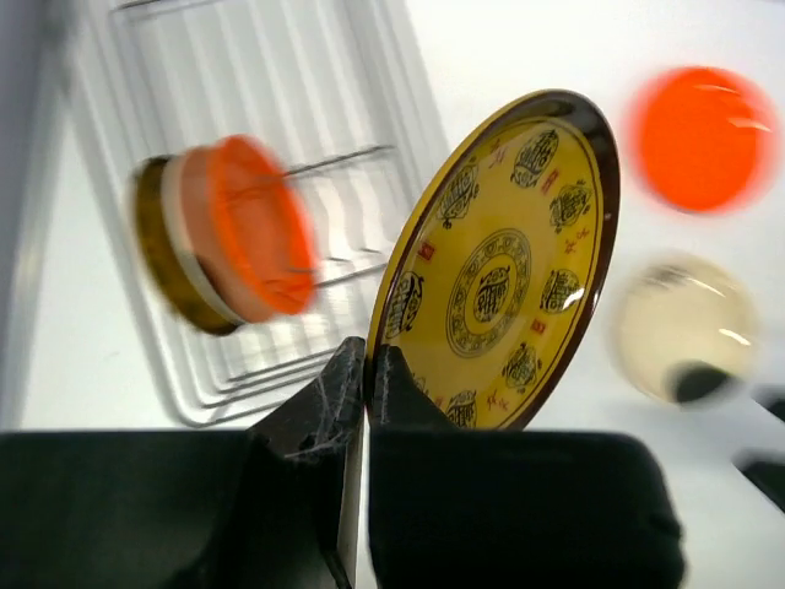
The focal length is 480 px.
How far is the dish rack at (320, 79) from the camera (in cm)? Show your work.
True size ≈ 34.0 cm
Edge pixels: (106, 227), (440, 127)
Size in pixels = √((440 − 106)² + (227 − 127)²) = 349 px
Depth = focal length × true size ÷ size in pixels = 480 × 34.0 ÷ 349 = 46.8 cm
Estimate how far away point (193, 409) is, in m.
0.459
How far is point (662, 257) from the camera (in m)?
0.505
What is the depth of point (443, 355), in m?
0.188
